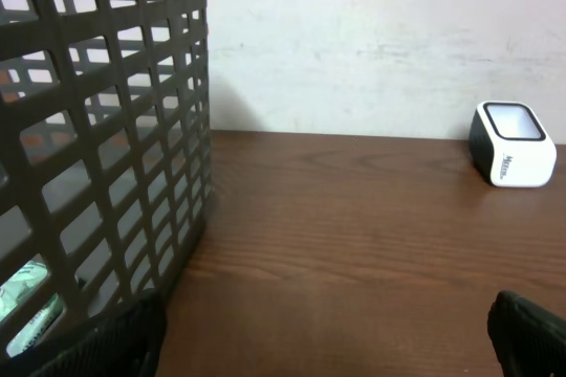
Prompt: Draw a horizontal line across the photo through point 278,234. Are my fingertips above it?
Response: No.

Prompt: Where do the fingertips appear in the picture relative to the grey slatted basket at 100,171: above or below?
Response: The fingertips appear below the grey slatted basket at 100,171 in the picture.

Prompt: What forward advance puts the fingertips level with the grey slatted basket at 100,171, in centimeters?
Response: Something like 8.4 cm.

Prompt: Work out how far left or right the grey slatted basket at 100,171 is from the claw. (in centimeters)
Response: 11.2 cm left to line up with the grey slatted basket at 100,171.

